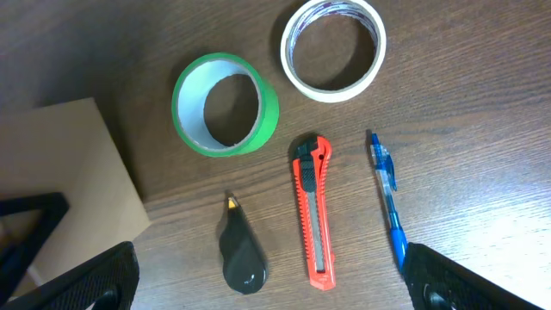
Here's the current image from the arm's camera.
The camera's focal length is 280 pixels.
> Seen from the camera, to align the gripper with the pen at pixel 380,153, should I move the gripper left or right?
right
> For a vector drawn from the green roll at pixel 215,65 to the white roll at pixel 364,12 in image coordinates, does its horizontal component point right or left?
right
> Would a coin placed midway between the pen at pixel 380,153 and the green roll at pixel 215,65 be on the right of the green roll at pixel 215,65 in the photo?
yes
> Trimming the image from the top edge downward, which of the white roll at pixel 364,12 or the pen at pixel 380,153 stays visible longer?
the pen
